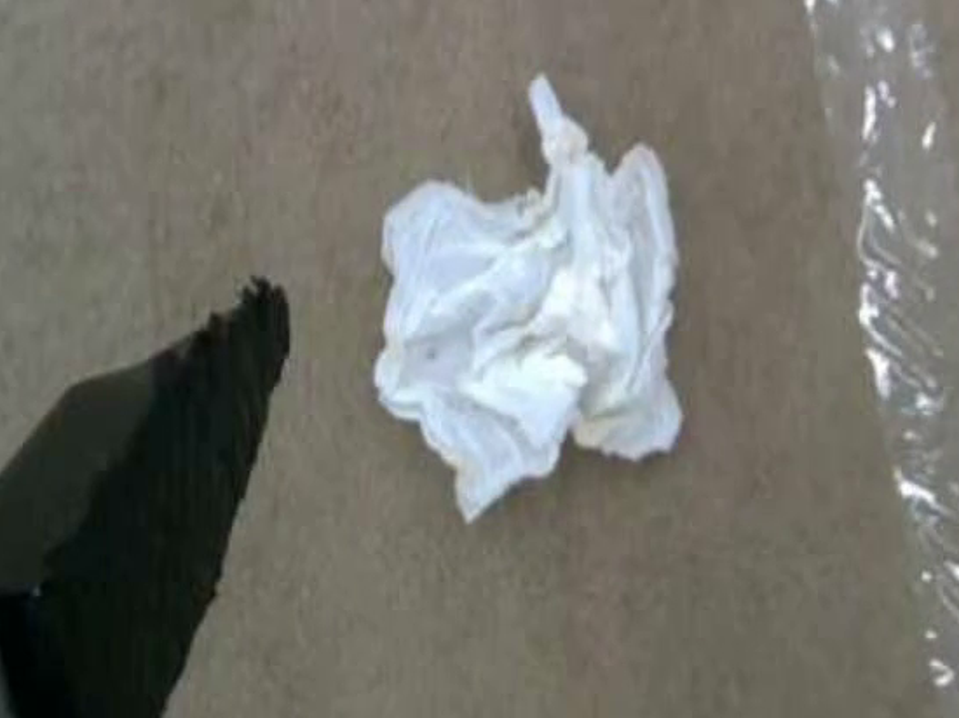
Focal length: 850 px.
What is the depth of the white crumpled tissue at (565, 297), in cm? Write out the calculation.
True span ≈ 9.7 cm
Edges: (385, 303), (672, 294)
Span in the image = √((672 - 385)² + (303 - 294)²) = 287 px
Depth = focal length · true span / span in the image = 850 · 9.7 / 287 = 28.7 cm
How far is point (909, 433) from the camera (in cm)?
30.4
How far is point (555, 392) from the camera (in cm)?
27.3
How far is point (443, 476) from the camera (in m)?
0.293
